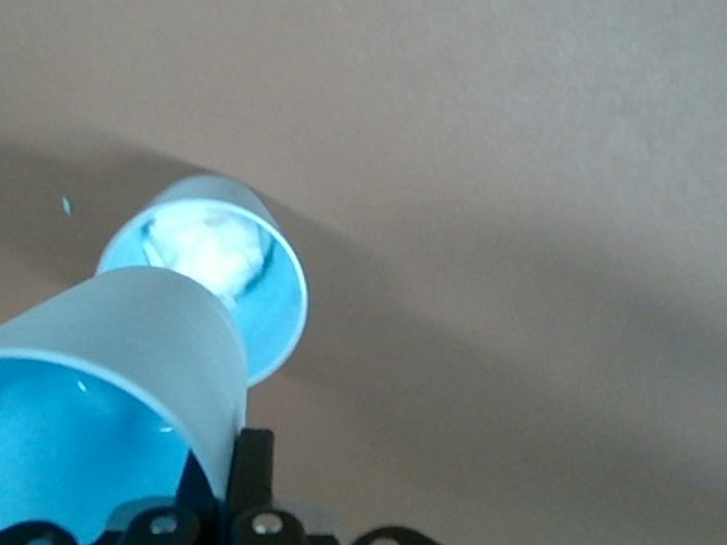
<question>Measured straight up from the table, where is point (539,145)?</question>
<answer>0.0in</answer>
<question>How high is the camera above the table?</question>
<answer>12.7in</answer>
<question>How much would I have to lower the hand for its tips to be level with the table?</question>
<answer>7.3in</answer>
